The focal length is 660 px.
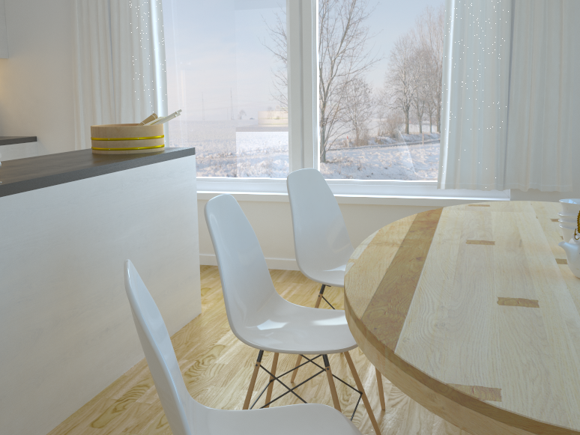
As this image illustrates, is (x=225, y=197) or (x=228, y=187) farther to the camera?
(x=228, y=187)

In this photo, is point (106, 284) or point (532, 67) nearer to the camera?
point (106, 284)

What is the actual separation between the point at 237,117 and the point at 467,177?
1.65m

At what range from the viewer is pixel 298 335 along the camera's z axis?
2.18 m

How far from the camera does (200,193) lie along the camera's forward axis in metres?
4.75

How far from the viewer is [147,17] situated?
4.63 meters

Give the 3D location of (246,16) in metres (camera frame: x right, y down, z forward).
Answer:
(-0.30, -1.40, 4.57)

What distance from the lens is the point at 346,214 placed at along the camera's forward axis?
453 cm

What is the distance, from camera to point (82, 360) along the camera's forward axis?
8.73ft

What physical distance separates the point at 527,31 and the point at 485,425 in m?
3.38

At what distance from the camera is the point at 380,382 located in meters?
2.63

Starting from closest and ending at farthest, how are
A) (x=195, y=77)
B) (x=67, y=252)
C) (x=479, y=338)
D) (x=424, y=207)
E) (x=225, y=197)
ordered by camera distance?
(x=479, y=338) → (x=225, y=197) → (x=67, y=252) → (x=424, y=207) → (x=195, y=77)

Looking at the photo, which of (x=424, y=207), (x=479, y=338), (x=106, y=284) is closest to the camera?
(x=479, y=338)

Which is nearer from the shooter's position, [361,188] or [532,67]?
[532,67]

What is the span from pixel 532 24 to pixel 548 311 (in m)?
2.90

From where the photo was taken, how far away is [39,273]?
7.78 feet

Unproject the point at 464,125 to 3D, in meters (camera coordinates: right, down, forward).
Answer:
(1.07, -0.57, 4.11)

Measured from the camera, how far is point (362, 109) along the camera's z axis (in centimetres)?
447

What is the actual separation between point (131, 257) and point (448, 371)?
6.79 ft

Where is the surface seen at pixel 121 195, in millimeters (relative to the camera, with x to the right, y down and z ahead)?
(-742, -96, 2903)

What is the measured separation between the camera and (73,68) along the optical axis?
15.9 feet

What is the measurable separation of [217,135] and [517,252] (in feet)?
10.0

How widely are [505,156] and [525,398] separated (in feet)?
10.6
